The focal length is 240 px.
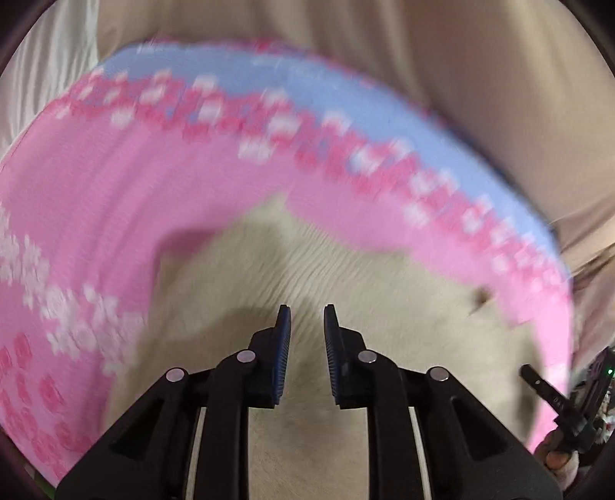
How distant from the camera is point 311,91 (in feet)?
0.925

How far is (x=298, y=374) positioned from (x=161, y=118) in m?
0.280

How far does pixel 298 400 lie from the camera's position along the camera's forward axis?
13.6 cm

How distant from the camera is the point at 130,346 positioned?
0.121 metres

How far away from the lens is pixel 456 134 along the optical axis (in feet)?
1.282

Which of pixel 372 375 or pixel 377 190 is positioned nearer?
pixel 372 375

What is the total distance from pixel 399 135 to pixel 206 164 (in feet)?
0.877

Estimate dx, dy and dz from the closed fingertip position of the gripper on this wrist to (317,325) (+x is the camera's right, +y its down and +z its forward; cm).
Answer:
(0.7, 1.7, 3.0)

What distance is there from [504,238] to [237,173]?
1.311 feet

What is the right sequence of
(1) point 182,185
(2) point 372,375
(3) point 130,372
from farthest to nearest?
(1) point 182,185 > (3) point 130,372 > (2) point 372,375

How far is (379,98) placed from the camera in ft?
1.109

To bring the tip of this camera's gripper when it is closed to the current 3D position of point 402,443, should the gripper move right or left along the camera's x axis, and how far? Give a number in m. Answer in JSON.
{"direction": "right", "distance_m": 0.025}

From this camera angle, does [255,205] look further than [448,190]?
No

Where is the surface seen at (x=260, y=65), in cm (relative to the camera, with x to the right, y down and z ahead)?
(-7.4, -28.9, 28.0)

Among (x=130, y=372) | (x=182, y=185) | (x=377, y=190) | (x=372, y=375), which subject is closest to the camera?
(x=372, y=375)

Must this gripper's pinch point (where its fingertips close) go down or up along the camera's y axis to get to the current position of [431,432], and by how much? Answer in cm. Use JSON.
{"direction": "down", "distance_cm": 2.3}

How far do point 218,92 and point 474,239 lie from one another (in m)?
0.383

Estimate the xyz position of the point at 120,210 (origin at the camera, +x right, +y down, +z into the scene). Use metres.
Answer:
(-0.155, -0.034, 0.148)

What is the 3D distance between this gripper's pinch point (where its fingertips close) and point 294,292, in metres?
0.037

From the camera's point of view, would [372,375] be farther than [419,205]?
No

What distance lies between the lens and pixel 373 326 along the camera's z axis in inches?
6.76

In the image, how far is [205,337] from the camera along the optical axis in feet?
0.447

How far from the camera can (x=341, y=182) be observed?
23.3 cm

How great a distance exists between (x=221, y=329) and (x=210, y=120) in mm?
206

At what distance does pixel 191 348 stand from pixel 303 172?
0.181 m

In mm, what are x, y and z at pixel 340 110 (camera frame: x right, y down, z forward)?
(44, -193, 281)

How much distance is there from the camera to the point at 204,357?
13.0 centimetres
